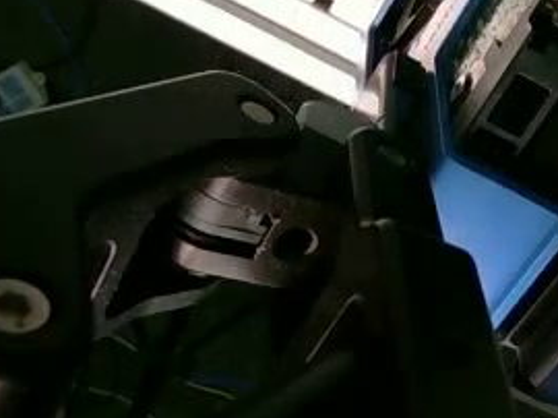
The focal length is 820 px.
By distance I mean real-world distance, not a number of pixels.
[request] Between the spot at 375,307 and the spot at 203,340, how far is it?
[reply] roughly 1.460 m
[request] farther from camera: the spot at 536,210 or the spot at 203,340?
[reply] the spot at 203,340
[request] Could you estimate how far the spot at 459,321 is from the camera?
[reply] roughly 0.086 m
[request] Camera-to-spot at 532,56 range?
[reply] roughly 0.116 m
